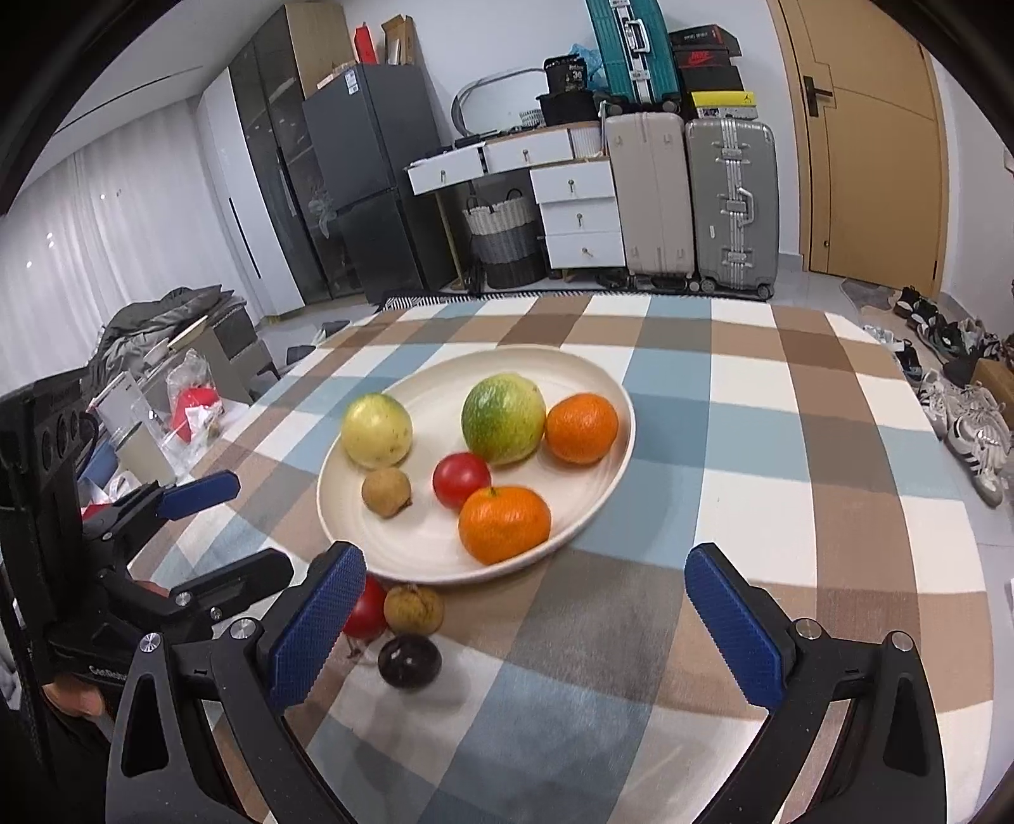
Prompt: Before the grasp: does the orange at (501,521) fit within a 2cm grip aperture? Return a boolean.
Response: False

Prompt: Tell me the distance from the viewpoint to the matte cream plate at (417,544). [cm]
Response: 19.8cm

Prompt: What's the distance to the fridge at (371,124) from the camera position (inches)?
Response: 52.4in

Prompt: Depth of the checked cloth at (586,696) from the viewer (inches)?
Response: 5.0in

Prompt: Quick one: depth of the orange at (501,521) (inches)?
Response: 6.2in

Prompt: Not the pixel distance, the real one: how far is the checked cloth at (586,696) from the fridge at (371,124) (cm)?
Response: 218.6cm

